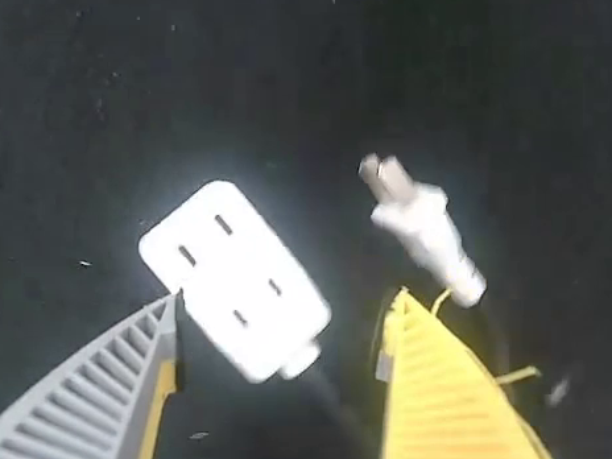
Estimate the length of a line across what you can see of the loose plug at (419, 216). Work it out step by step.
Actual size ≈ 5.6 cm
Edges: (361, 162), (485, 279)
Size in pixels = √((485 − 361)² + (279 − 162)²) = 170 px
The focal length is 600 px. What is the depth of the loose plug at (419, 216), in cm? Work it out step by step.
Distance from the camera = focal length × actual size ÷ size in pixels = 600 × 5.6 ÷ 170 = 19.8 cm
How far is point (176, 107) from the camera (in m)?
0.179
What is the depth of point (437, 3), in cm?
19.5
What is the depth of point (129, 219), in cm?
17.5
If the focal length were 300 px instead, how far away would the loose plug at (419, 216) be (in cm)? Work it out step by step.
Distance from the camera = focal length × actual size ÷ size in pixels = 300 × 5.6 ÷ 170 = 9.9 cm
